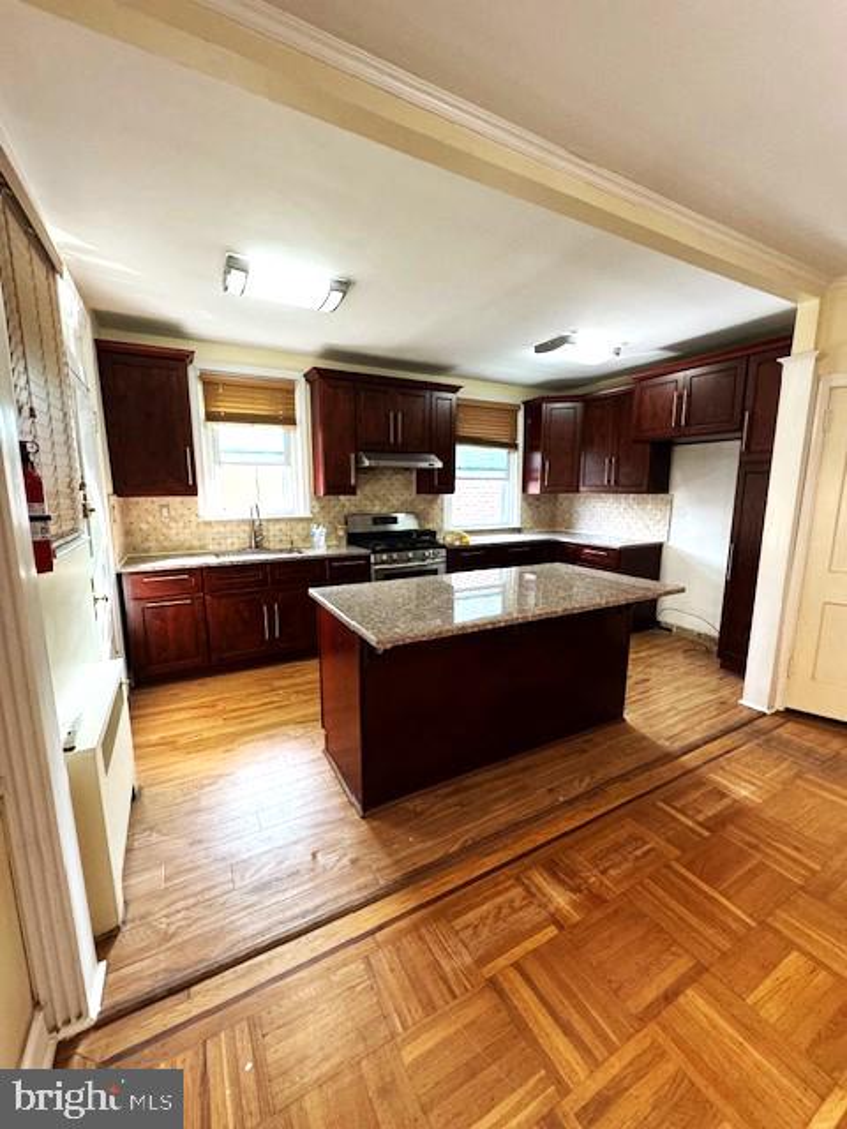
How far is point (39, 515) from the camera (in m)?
1.24
